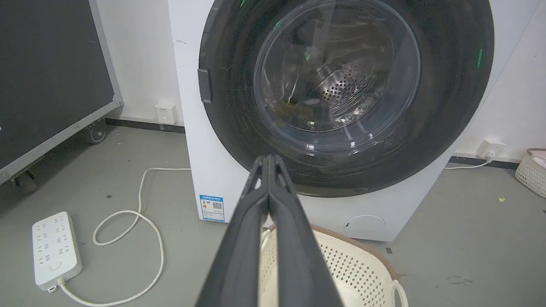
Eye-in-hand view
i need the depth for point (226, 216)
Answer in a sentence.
The depth at point (226, 216) is 645 mm.
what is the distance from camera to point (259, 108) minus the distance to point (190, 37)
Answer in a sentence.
Taking point (190, 37) as the reference, point (259, 108) is farther away by 77 mm.
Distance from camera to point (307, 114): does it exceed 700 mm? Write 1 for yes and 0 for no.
0
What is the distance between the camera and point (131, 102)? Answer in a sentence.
In camera coordinates, point (131, 102) has a depth of 1113 mm.
